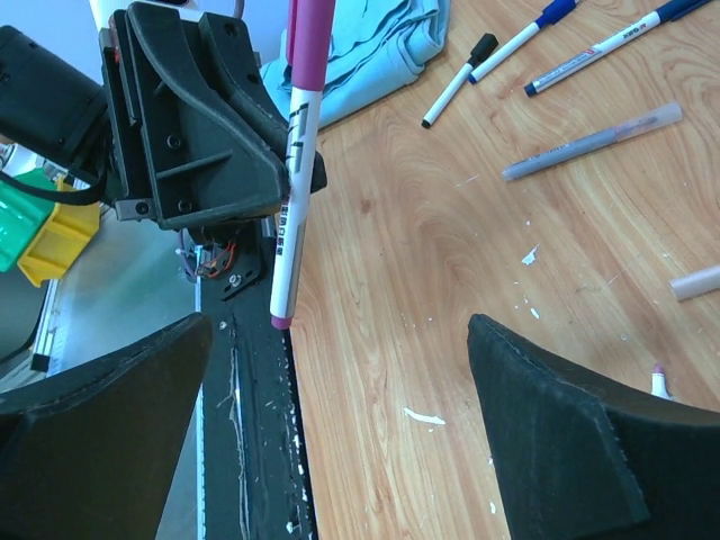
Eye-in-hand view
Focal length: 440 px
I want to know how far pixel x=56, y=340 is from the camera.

752 mm.

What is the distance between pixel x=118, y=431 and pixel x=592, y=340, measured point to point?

265 mm.

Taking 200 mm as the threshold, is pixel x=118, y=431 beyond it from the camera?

Nope.

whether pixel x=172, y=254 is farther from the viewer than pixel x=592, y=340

Yep.

